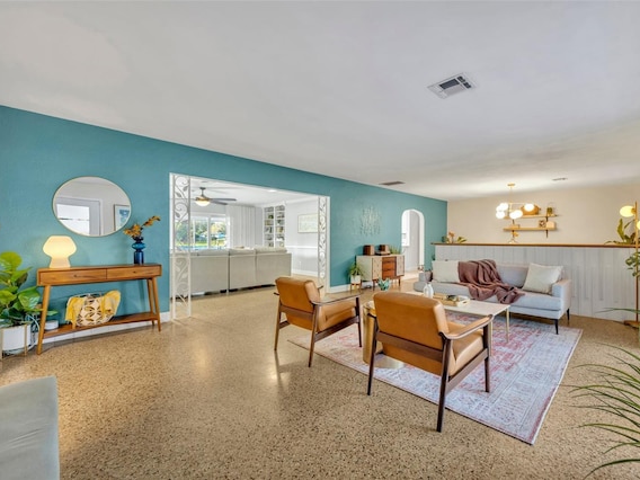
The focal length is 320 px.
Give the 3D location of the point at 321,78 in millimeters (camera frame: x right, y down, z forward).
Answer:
(19, -1346, 2640)

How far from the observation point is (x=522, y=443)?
6.07ft

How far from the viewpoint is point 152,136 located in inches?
167

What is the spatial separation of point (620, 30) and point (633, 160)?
4365 millimetres

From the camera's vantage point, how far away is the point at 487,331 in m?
2.41

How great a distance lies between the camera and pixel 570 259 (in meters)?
4.61

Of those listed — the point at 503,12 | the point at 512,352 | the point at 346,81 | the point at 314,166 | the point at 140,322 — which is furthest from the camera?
the point at 314,166

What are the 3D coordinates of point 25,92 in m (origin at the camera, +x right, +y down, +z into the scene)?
(-2.72, -1.36, 3.06)

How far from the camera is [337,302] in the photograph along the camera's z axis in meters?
3.09

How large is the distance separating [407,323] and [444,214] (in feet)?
29.6

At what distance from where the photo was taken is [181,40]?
2226 mm

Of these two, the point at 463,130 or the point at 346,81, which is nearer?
the point at 346,81

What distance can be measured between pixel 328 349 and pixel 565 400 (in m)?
2.02

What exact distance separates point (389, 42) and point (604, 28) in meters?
1.36

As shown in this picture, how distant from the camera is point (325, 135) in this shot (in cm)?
404

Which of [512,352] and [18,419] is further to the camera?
[512,352]

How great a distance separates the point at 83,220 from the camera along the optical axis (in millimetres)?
3845

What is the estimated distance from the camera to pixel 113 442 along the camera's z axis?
1.97 meters

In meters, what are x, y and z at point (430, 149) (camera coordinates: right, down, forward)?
(1.62, -1.32, 4.55)

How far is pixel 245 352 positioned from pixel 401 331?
1819 millimetres

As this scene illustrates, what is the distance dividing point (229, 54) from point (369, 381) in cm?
265

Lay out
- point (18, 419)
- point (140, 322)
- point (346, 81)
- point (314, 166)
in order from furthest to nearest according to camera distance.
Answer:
point (314, 166) → point (140, 322) → point (346, 81) → point (18, 419)

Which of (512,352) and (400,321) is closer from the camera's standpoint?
(400,321)
